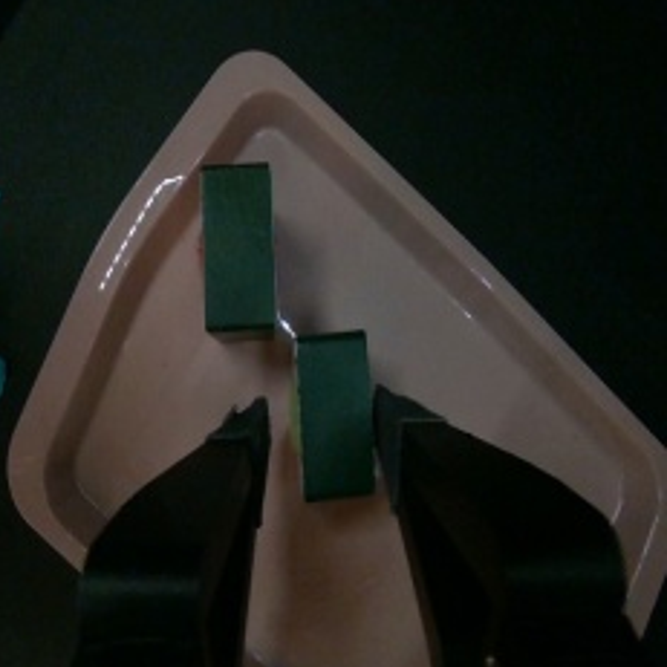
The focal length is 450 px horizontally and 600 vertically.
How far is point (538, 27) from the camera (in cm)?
18.8
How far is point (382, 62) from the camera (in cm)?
18.1
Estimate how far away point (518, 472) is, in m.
0.089
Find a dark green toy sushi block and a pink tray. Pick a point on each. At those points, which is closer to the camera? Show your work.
Dark green toy sushi block: at (238, 200), depth ≈ 13.3 cm
Pink tray: at (131, 379), depth ≈ 16.8 cm
Compare the depths: 13.3 < 16.8
Closer: dark green toy sushi block
